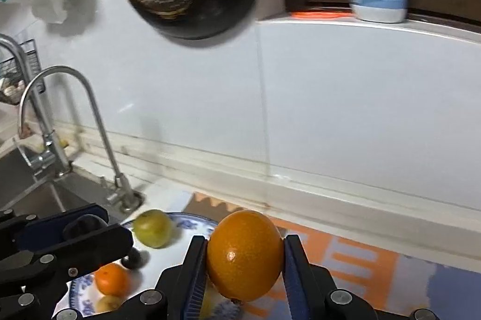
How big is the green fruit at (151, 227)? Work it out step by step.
Real span ≈ 4.8 cm
Edges: (141, 214), (166, 244)
Span in the image = sqrt((166 - 141)^2 + (244 - 214)^2) = 39 px
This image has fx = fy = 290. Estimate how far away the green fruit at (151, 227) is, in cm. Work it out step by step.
Distance = focal length * real span / span in the image = 290 * 4.8 / 39 = 35.7 cm
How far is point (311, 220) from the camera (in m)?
0.370
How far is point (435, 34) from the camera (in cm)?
20.2
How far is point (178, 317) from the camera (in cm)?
7.3
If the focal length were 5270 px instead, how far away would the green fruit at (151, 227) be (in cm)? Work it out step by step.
Distance = focal length * real span / span in the image = 5270 * 4.8 / 39 = 648.6 cm
